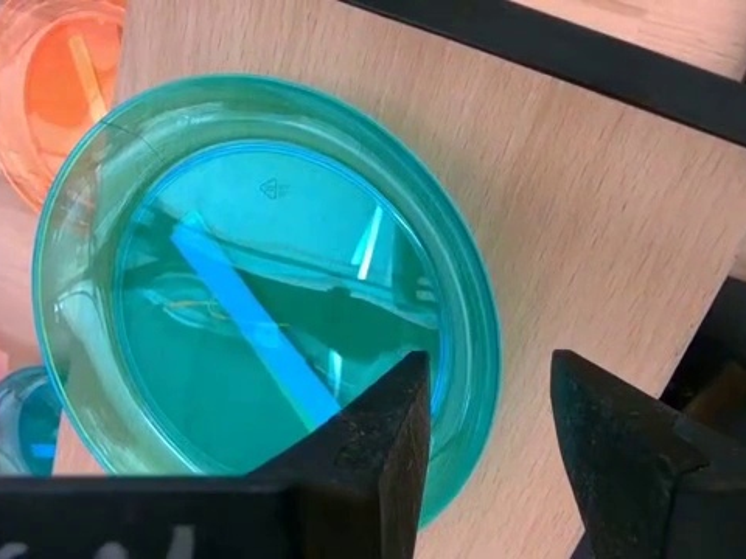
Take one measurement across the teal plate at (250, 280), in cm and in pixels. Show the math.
Actual size ≈ 15.9 cm
Opposite edges: (35, 249), (499, 329)
Size in the image = √((499 - 35)² + (329 - 249)²) = 471 px
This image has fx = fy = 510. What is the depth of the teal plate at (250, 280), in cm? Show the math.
Distance from the camera = focal length · actual size / size in the image = 510 · 15.9 / 471 = 17.2 cm
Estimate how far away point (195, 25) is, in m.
0.152
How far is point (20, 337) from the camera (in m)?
0.386
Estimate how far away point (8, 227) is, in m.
0.367
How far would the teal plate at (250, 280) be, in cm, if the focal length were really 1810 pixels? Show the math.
Distance from the camera = focal length · actual size / size in the image = 1810 · 15.9 / 471 = 61.1 cm
